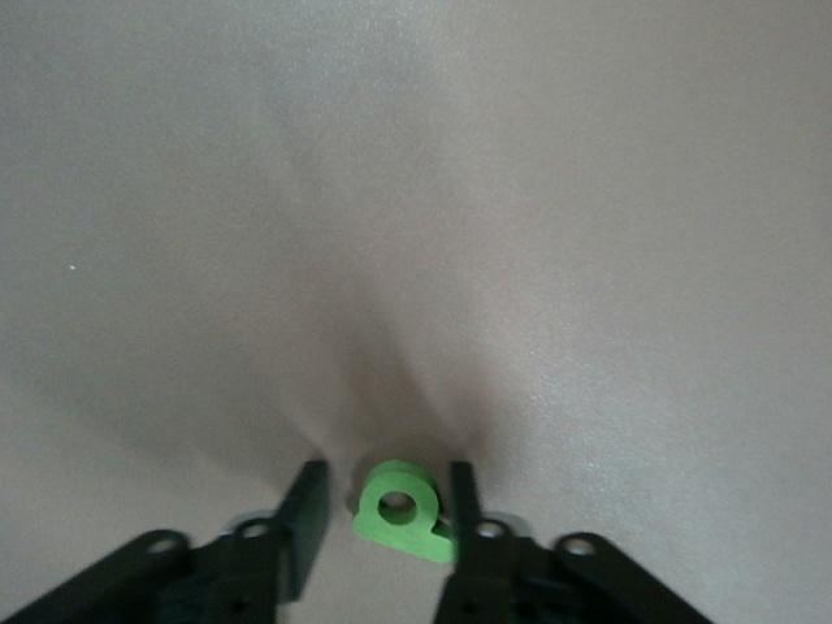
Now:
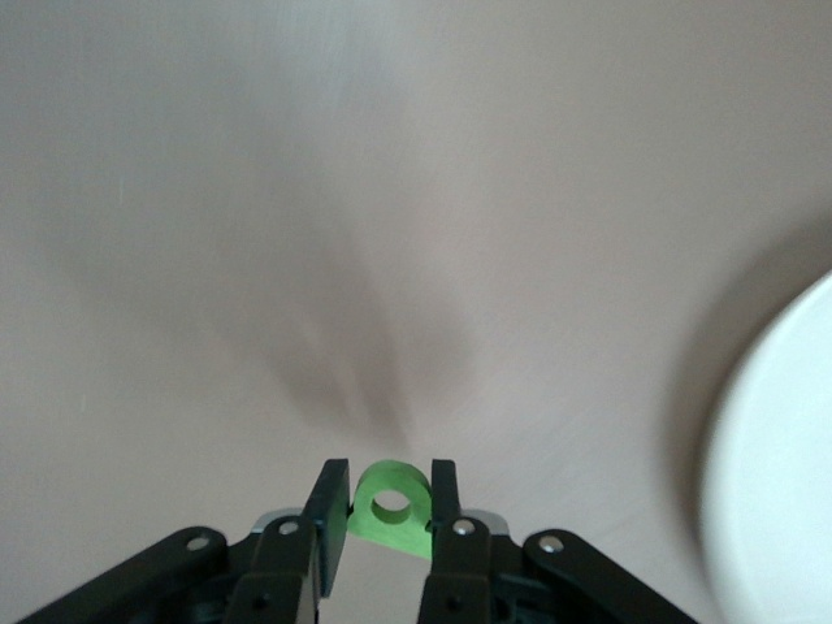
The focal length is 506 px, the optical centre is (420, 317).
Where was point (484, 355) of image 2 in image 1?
[598, 169]
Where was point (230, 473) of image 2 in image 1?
[269, 356]
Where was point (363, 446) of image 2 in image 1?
[442, 307]
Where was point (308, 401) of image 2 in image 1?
[365, 249]
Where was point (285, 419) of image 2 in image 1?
[336, 276]
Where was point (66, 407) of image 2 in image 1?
[49, 281]
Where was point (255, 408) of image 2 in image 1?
[295, 265]
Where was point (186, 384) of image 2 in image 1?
[201, 238]
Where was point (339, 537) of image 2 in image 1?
on the gripper
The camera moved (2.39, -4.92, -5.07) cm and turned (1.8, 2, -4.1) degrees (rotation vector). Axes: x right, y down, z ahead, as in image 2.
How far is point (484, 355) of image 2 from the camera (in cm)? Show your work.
Match in image 1: (598, 169)
Lens distortion: small
With the camera's turn undone = (598, 169) rotated by (-1.8, -2, 4.1) degrees = (586, 200)
Disparity in y = 200 - 355 = -155 px
Pixels from centre = 200 - 317 = -117 px
Depth = (focal length · move down - pixels from centre · move ahead) / disparity = (506 · (-4.92) - (-117) · (-5.07)) / (-155) = (-2489.52 - 593.19) / (-155) = -3082.71 / (-155) = 19.9 cm
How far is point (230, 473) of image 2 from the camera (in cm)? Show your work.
Match in image 1: (269, 356)
Lens distortion: small
With the camera's turn undone = (269, 356) rotated by (-1.8, -2, 4.1) degrees = (246, 361)
Disparity in y = 361 - 473 = -112 px
Pixels from centre = 361 - 317 = 44 px
Depth = (focal length · move down - pixels from centre · move ahead) / disparity = (506 · (-4.92) - 44 · (-5.07)) / (-112) = (-2489.52 - (-223.08)) / (-112) = -2266.44 / (-112) = 20.2 cm
